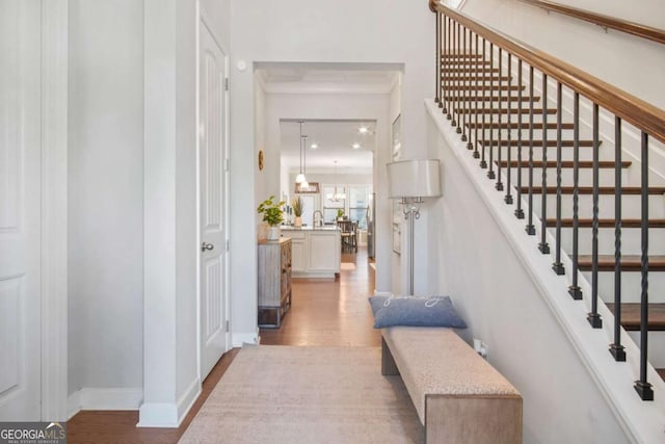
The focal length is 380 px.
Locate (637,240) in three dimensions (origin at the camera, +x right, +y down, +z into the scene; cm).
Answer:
(166, 10, 206)

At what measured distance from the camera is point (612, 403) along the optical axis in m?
1.20

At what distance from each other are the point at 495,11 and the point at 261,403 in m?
4.79

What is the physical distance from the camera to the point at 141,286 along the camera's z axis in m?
2.24

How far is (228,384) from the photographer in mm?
2512

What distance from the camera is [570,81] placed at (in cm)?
145

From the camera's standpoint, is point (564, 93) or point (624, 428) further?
point (564, 93)

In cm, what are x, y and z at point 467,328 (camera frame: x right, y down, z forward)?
(86, 68, 242)

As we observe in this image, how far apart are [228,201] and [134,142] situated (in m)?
1.05

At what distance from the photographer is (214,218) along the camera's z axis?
285cm

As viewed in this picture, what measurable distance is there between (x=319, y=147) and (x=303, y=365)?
7.84 m

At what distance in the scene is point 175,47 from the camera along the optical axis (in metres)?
2.04

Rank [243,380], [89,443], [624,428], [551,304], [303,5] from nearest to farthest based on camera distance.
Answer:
[624,428]
[551,304]
[89,443]
[243,380]
[303,5]

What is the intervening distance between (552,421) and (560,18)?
333 centimetres

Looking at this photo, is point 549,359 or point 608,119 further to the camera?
point 608,119

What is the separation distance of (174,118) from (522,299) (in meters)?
1.99

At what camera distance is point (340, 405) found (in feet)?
7.39

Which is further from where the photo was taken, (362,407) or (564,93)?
(564,93)

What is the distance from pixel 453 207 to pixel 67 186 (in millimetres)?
2431

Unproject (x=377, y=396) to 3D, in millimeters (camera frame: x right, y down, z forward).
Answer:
(280, 1082, 2348)

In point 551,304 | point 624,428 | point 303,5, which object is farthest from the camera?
point 303,5

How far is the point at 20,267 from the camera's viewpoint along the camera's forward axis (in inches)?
72.1

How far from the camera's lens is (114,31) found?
7.29 feet
